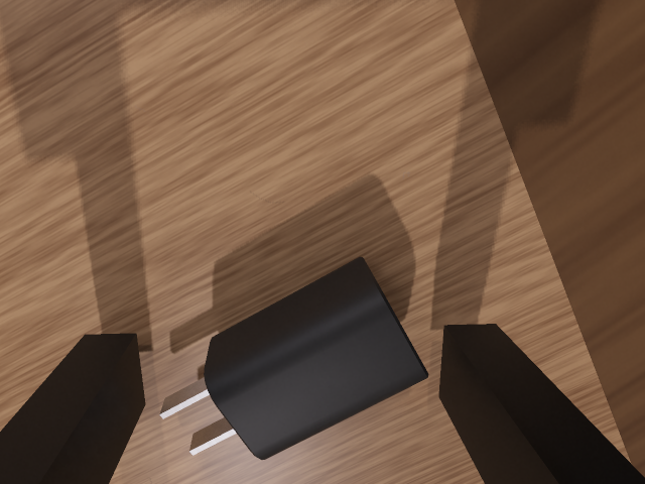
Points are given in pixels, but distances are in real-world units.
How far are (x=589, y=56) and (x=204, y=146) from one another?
0.090m

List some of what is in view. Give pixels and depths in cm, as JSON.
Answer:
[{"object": "plug", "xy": [303, 364], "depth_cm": 9.9}]

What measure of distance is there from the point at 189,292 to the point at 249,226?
0.076 ft

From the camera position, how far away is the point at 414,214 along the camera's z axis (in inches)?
4.65

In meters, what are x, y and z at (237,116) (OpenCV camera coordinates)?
(-0.019, -0.028, 0.106)

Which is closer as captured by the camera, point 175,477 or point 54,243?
point 54,243

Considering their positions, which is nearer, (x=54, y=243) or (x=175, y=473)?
(x=54, y=243)

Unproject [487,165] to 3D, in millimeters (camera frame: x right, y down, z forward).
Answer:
(39, -18, 116)

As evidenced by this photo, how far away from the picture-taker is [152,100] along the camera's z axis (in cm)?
10.3

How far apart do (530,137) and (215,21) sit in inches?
3.04

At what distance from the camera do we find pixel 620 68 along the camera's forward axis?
0.113 metres

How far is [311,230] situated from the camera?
116 mm

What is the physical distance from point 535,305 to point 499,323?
10 mm

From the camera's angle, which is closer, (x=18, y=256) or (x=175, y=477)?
(x=18, y=256)

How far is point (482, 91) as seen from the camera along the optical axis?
0.111m

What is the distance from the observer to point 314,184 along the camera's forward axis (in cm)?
11.3

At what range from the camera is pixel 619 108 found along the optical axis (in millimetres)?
116

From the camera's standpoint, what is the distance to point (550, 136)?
117 mm
